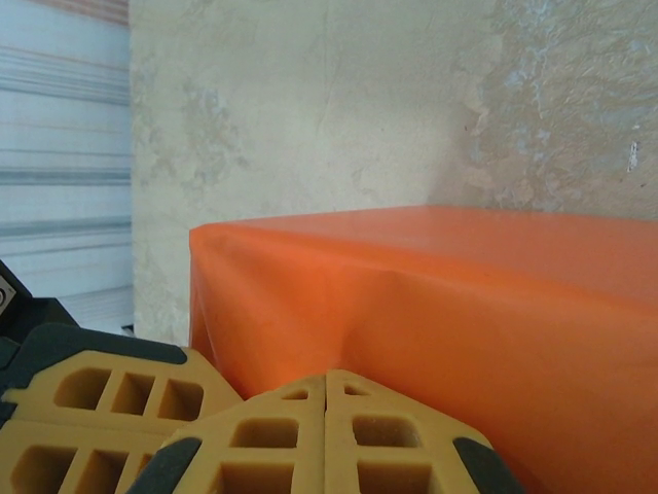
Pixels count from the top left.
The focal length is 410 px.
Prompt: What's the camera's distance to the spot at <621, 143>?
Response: 17.2 cm.

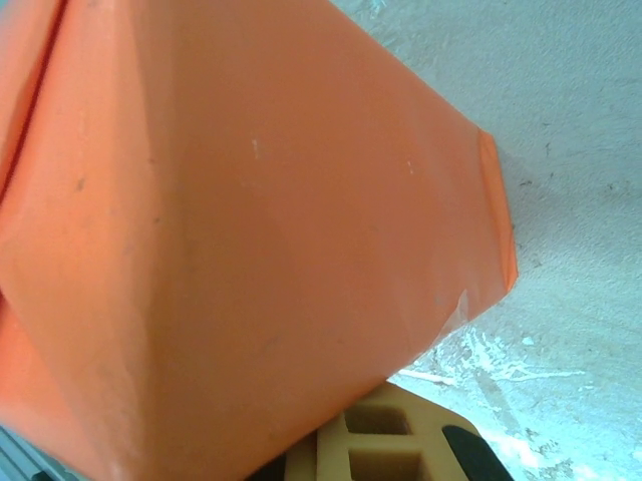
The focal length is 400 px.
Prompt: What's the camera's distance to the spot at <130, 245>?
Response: 3.7 cm.

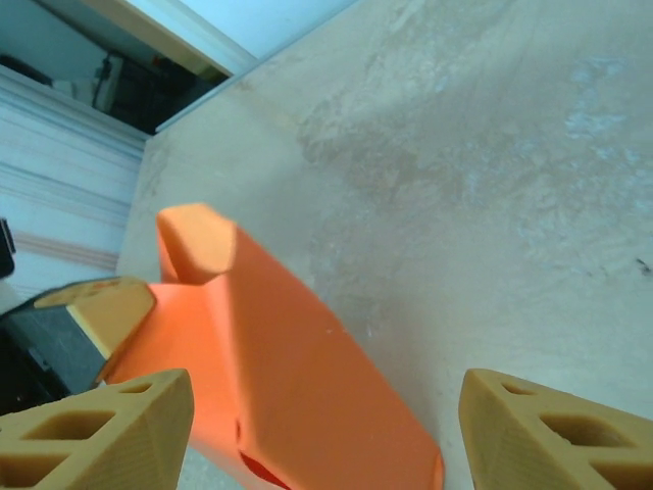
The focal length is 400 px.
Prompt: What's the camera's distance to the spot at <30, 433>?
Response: 6.5 cm.

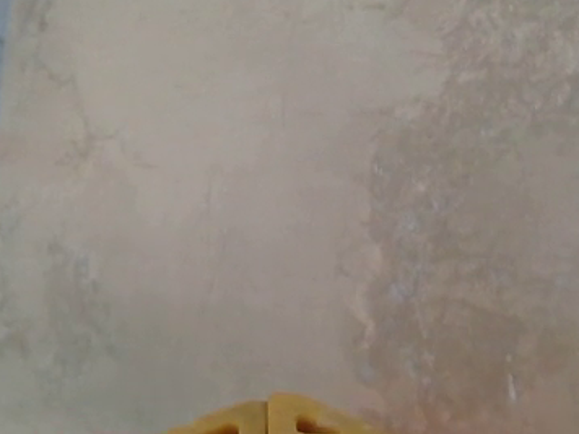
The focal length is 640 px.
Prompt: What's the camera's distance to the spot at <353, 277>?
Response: 31.0 cm.

